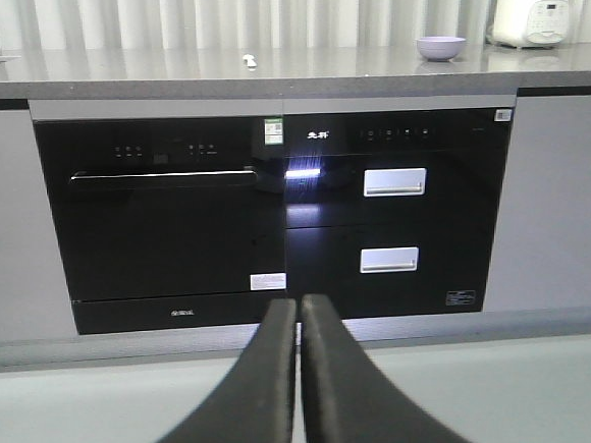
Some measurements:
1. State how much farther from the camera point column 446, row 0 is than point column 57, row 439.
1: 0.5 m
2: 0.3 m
1
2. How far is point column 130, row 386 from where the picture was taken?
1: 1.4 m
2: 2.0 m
1
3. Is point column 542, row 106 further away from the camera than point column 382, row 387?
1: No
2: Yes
2
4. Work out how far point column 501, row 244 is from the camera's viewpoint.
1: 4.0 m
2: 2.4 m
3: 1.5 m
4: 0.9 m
3
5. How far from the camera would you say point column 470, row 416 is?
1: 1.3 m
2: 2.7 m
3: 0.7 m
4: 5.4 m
1
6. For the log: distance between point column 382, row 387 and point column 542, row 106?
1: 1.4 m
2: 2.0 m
1
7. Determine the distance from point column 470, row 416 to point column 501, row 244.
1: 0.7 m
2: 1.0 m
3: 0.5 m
3
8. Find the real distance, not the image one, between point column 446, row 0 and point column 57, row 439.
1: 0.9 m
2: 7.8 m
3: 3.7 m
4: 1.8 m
4
